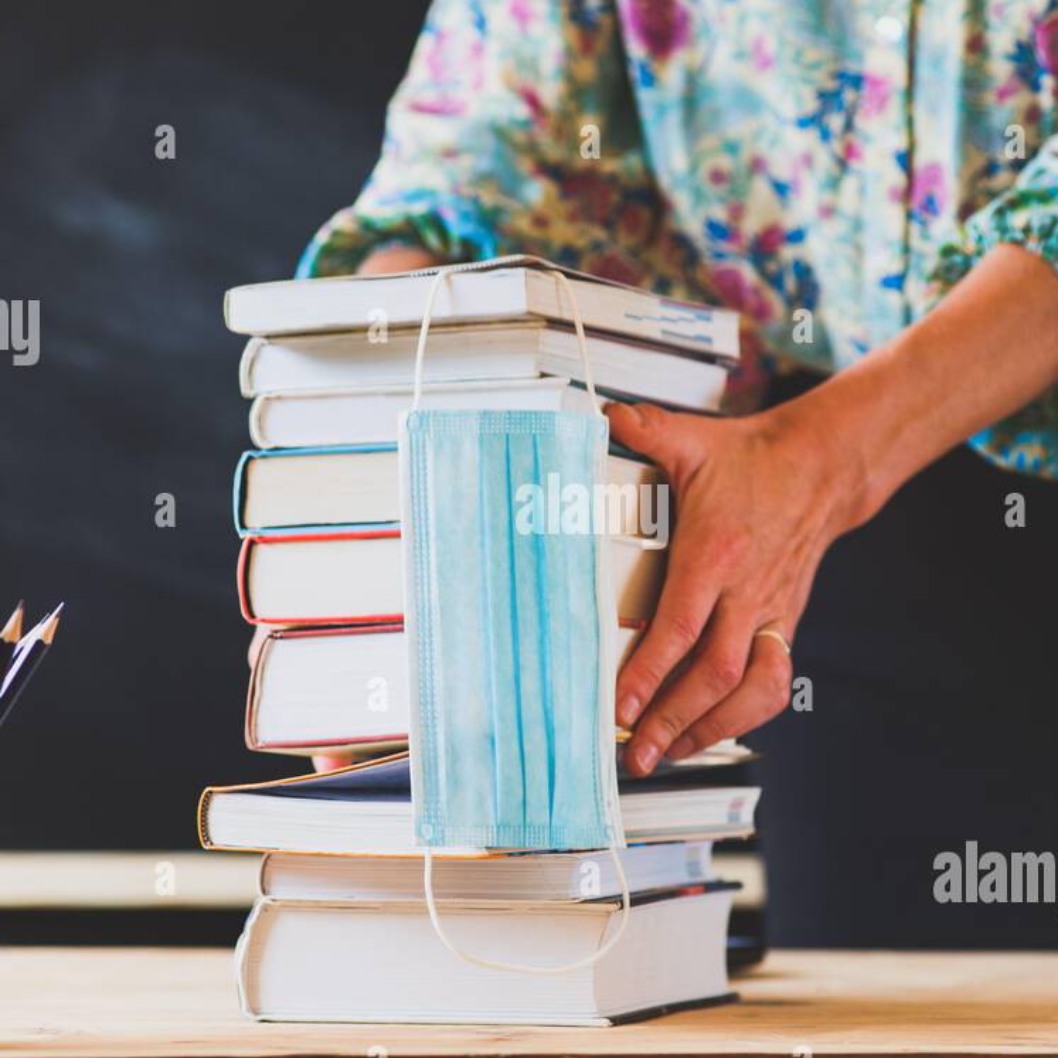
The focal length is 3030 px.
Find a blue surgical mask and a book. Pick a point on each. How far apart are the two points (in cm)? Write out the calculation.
Blue surgical mask: at (506, 633), depth ≈ 116.5 cm
Book: at (390, 813), depth ≈ 118.8 cm
Difference across the image ≈ 8.5 cm
Depth difference = 118.8 − 116.5 = 2.3 cm
Distance = √(difference across the image² + depth difference²) = √(8.5² + 2.3²) = 8.8 cm
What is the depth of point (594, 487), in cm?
118.0
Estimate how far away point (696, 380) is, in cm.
128.9
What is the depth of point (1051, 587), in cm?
182.6
